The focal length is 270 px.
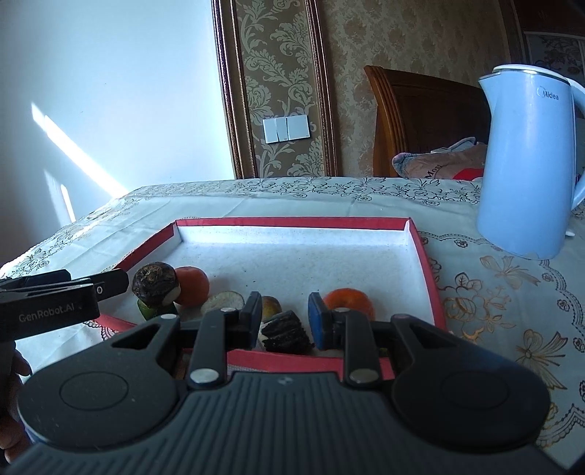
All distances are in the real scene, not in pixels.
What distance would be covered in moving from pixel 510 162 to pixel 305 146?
83.2cm

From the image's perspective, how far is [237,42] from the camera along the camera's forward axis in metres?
0.771

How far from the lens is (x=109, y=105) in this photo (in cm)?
75.2

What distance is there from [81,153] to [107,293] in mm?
926

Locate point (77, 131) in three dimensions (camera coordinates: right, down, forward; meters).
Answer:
(-0.755, -0.364, 0.734)

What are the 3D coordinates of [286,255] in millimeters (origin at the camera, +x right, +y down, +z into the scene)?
(3, 28, 313)

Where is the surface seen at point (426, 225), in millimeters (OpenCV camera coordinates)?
(197, -8, 342)

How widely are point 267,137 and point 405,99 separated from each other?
2.202 feet

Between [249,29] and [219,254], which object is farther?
[249,29]

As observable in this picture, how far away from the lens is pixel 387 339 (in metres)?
0.082

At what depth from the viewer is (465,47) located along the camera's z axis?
1.220 m

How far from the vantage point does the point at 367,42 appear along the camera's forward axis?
991 mm

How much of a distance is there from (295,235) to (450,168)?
86.7cm

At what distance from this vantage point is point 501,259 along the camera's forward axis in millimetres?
239

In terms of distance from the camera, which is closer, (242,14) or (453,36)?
(242,14)

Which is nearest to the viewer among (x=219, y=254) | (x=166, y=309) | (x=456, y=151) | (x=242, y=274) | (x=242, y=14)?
(x=166, y=309)

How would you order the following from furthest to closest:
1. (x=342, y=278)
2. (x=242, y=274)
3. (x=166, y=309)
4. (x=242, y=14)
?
(x=242, y=14), (x=242, y=274), (x=342, y=278), (x=166, y=309)

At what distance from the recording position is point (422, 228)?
1.102ft

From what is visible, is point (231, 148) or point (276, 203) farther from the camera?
point (231, 148)

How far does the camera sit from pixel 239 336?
0.297 ft

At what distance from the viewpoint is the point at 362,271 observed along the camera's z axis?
0.876 feet

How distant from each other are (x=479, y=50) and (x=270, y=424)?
7.700 feet

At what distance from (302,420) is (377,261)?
0.252m
